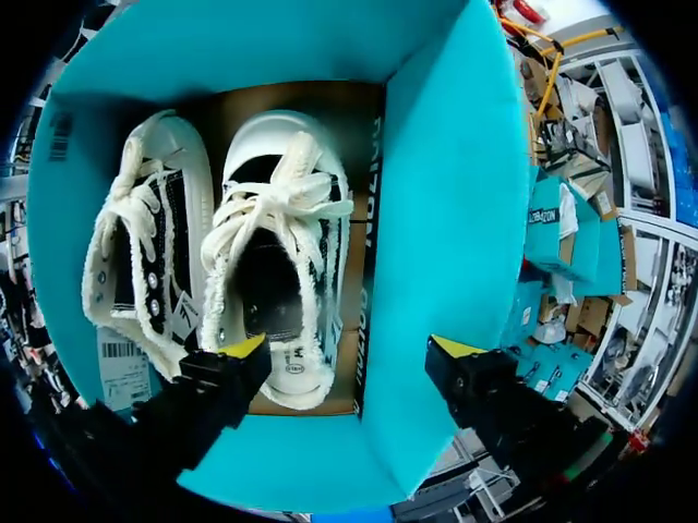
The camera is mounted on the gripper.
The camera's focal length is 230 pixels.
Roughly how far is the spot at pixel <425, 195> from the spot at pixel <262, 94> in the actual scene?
7.0 inches
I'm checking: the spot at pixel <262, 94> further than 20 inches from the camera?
no
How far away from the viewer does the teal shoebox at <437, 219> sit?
4.5 inches
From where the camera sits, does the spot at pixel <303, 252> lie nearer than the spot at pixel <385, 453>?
yes
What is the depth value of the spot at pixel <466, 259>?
3.8 inches
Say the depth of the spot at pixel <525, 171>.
2.4 inches
